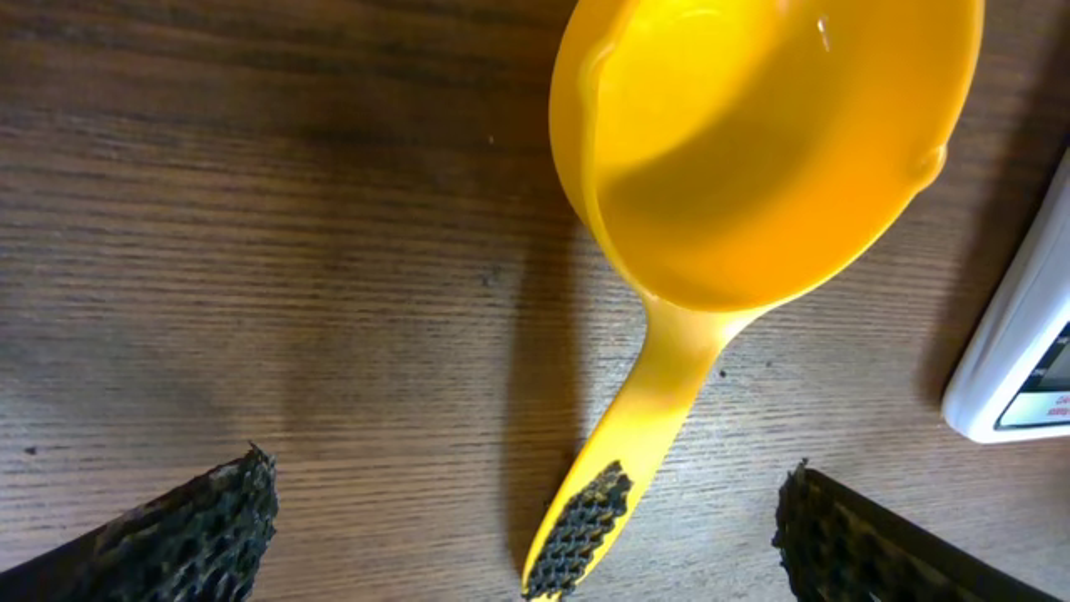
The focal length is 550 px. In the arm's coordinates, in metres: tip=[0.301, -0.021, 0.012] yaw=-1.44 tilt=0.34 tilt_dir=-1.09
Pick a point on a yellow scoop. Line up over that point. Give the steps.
Yellow scoop: pixel (756, 114)
Where the gripper would land: (493, 417)
Gap right in the image ≈ 0.051 m
Gap up in the image ≈ 0.063 m
Image right, in the arm's axes = (cos(yaw), sin(yaw)) = (cos(-1.44), sin(-1.44)) = (0.130, -0.991)
Image up, in the arm's axes = (-sin(yaw), cos(yaw)) = (0.991, 0.130)
Move = gap right * image right + gap up * image up = 0.051 * (0.130, -0.991) + 0.063 * (0.991, 0.130) = (0.069, -0.042) m
New position = tip + move = (0.301, -0.021) + (0.069, -0.042) = (0.370, -0.063) m
Distance to move = sqrt(0.069^2 + (-0.042)^2) = 0.081 m
Lined up before the move (within 0.02 m)? 0.081 >= 0.02, so no
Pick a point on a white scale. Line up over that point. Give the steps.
White scale: pixel (1008, 390)
Where the gripper would land: (493, 417)
Gap right in the image ≈ 0.147 m
Gap up in the image ≈ -0.010 m, ignoring height (the point only appears above the landing spot because of the viewpoint)
Image right, in the arm's axes = (cos(yaw), sin(yaw)) = (cos(-1.44), sin(-1.44)) = (0.130, -0.991)
Image up, in the arm's axes = (-sin(yaw), cos(yaw)) = (0.991, 0.130)
Move = gap right * image right + gap up * image up = 0.147 * (0.130, -0.991) + (-0.010) * (0.991, 0.130) = (0.009, -0.147) m
New position = tip + move = (0.301, -0.021) + (0.009, -0.147) = (0.310, -0.168) m
Distance to move = sqrt(0.009^2 + (-0.147)^2) = 0.147 m
Lined up before the move (within 0.02 m)? 0.147 >= 0.02, so no
